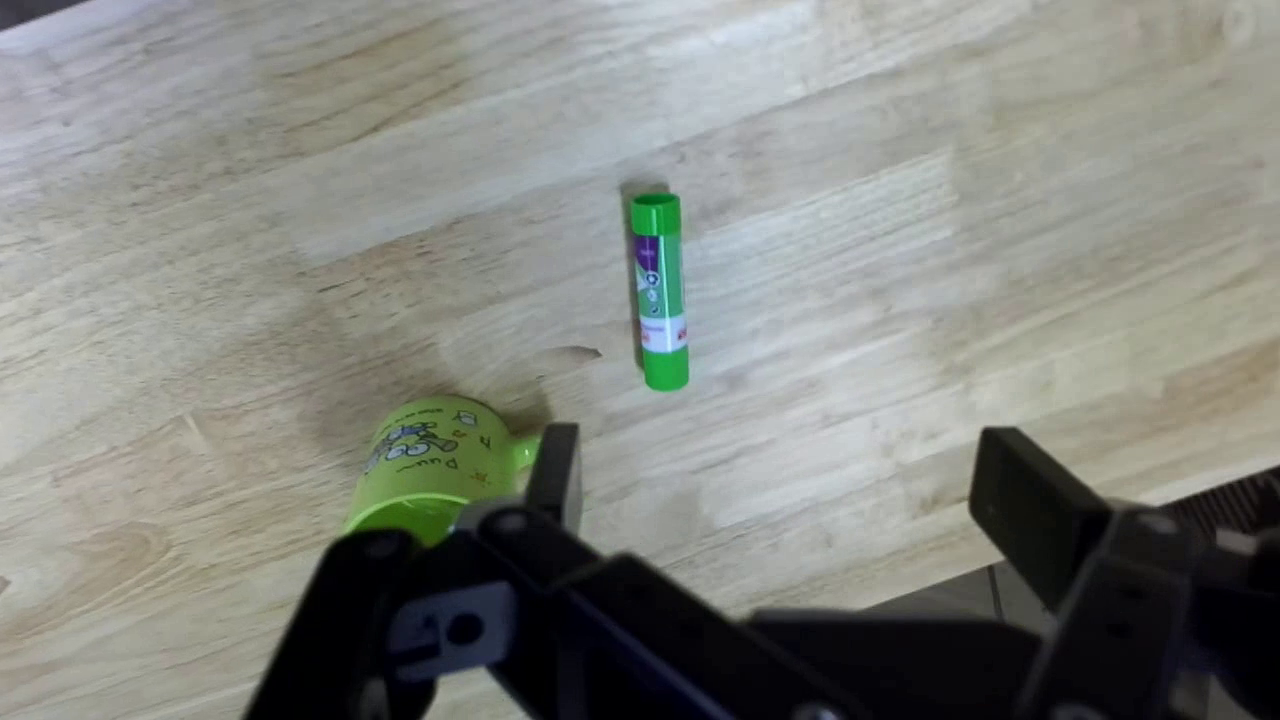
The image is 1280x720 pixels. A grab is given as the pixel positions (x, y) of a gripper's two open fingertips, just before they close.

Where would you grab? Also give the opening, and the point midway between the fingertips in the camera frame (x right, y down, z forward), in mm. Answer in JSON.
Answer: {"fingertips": [[616, 295], [696, 285]], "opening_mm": 45, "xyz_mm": [7, -41, 402]}

